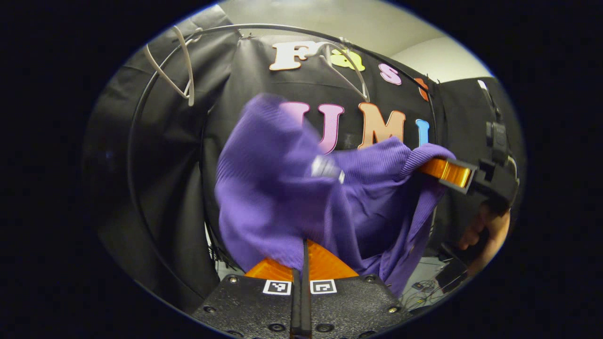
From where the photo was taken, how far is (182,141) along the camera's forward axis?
41.2 cm

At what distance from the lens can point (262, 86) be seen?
0.59 m

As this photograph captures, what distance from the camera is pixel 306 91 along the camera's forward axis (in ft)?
1.98

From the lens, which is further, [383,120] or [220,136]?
[383,120]

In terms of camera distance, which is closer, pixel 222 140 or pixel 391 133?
pixel 222 140

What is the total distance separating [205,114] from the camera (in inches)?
19.94

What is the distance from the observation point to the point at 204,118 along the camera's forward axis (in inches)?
20.14

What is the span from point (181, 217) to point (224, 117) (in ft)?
1.63

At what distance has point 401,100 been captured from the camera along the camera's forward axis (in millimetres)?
652

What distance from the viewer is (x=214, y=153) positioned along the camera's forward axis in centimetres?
55.8

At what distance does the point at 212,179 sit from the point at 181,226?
268 millimetres

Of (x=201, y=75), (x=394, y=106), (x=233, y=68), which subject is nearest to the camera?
(x=201, y=75)

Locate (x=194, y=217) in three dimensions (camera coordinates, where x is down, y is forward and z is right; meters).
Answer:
(0.205, 0.470, -0.430)

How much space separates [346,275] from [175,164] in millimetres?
582

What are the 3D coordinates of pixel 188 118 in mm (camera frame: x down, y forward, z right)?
(-230, 411, -422)

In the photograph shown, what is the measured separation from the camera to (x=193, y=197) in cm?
49.4

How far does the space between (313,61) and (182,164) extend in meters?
0.84
